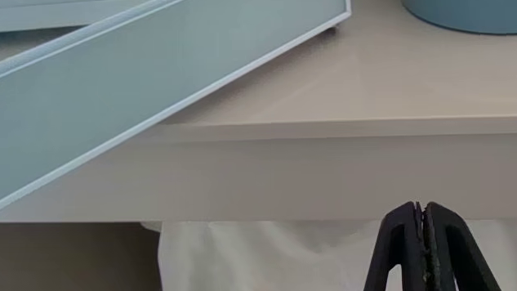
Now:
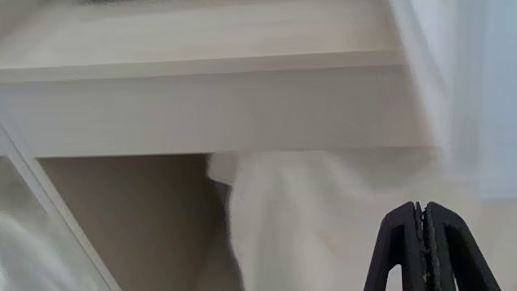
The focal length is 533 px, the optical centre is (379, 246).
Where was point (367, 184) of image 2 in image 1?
[306, 242]
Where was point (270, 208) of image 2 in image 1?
[201, 265]
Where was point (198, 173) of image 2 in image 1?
hidden
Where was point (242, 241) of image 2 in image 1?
out of view
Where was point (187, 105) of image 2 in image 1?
[72, 176]
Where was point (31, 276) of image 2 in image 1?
out of view
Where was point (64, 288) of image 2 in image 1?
out of view
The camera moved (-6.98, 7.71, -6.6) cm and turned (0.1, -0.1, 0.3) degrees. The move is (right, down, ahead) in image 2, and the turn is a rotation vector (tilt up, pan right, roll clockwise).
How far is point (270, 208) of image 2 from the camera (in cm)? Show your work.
Same point in image 1: (201, 265)
Lens distortion: small
Without the rotation = (201, 265) rotated by (-0.1, 0.1, -0.3) degrees = (202, 267)
Parallax in x = 202 - 270 = -68 px
Pixels from centre = 202 - 379 = -177 px
Depth = (focal length * move right - pixels from centre * move ahead) / parallax = (533 * (-6.98) - (-177) * (-6.6)) / (-68) = (-3720.34 - 1168.2) / (-68) = -4888.54 / (-68) = 71.9 cm
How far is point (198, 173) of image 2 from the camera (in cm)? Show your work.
Same point in image 1: hidden, so can't triangulate
Estimated depth ≈ 96.3 cm
